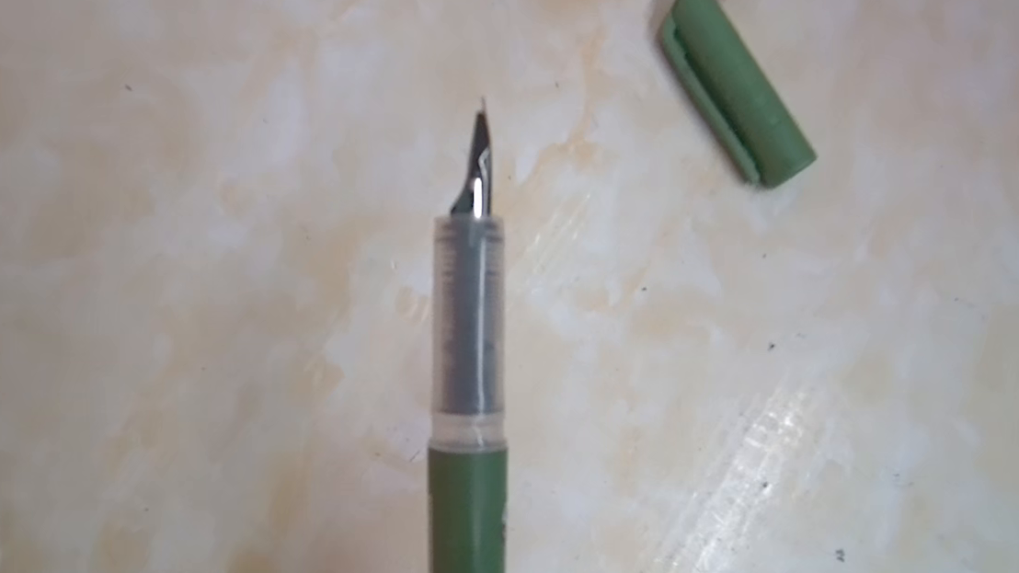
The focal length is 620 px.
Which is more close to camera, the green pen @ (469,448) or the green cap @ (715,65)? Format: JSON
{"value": "green pen"}

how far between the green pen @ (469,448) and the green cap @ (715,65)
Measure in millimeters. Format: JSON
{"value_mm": 139}

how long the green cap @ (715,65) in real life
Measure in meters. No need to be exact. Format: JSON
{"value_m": 0.06}

